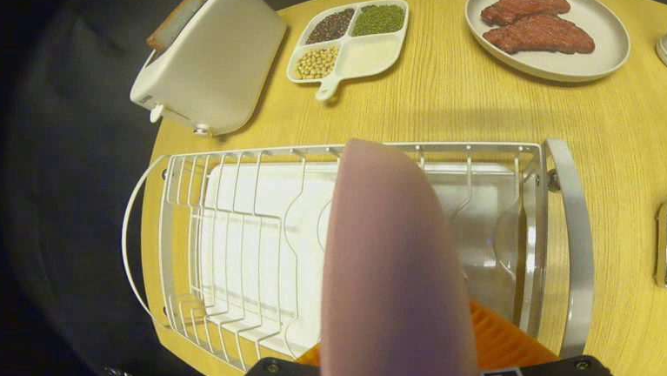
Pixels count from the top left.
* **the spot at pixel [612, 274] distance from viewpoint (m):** 0.146
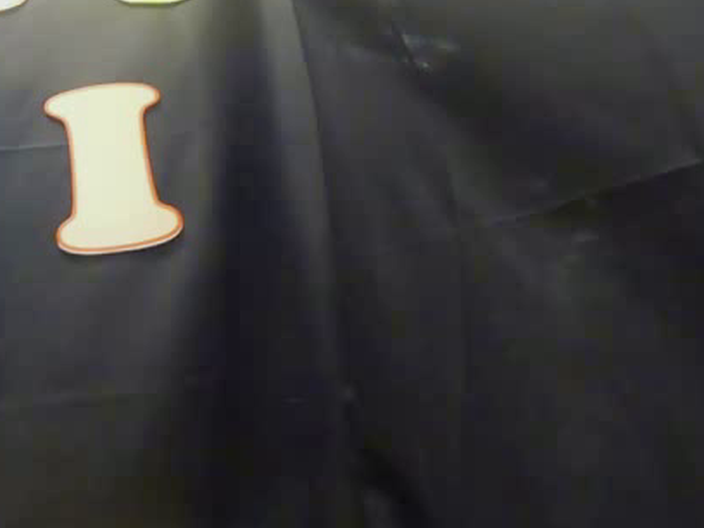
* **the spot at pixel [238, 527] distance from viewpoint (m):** 0.637
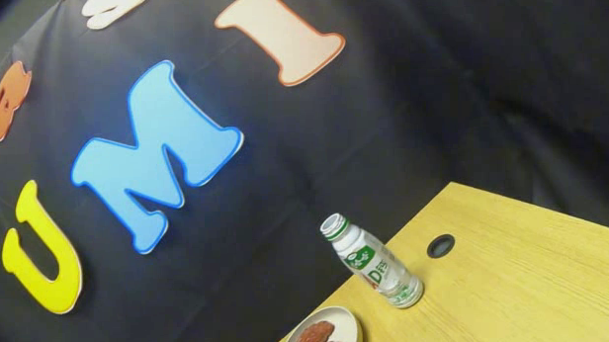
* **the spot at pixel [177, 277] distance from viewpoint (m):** 0.629
